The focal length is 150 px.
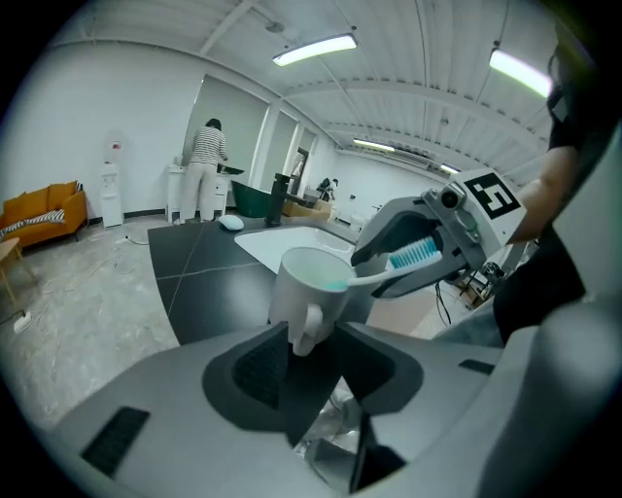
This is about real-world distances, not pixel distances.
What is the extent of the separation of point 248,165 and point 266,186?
73.5cm

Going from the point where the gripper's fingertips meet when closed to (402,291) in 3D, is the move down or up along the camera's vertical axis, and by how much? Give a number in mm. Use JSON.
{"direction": "up", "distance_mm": 20}

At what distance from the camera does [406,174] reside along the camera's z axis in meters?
3.86

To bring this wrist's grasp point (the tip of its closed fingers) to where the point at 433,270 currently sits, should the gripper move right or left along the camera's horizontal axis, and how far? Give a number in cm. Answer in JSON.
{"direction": "right", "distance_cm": 10.1}

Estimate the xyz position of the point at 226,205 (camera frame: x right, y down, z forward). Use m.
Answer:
(-1.803, -0.983, 2.780)

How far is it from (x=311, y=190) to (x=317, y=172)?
208.4 centimetres

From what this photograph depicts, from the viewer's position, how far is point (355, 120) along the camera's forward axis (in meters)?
2.82

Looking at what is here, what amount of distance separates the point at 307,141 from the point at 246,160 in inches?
82.72

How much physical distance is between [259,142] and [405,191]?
14.362 ft

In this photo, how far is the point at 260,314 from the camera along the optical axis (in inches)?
7.40

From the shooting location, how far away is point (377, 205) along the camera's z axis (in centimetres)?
460.2

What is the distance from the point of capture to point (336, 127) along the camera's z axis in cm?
338.2

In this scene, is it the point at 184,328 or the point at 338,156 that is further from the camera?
the point at 338,156

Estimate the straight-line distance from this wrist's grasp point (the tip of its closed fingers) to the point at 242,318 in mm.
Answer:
121

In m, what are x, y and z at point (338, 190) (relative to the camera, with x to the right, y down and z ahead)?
(1.011, -2.337, 5.237)

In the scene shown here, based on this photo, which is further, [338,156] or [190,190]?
[338,156]

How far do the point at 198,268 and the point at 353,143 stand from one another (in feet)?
18.71

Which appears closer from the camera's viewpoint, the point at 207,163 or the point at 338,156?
the point at 207,163

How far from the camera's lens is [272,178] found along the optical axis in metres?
3.50

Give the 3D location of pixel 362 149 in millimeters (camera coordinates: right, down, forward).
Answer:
(1715, -3521, 4273)

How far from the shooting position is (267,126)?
2.56 m

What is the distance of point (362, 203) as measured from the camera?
488.0cm

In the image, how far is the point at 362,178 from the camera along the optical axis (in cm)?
467.6

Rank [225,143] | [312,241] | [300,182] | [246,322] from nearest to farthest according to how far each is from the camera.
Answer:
[246,322] < [312,241] < [225,143] < [300,182]

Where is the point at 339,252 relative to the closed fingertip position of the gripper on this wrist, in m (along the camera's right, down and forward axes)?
(0.092, -0.052, 0.411)

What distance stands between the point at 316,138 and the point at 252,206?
3098 millimetres

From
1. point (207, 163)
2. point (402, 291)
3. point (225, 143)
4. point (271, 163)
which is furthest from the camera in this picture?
point (271, 163)
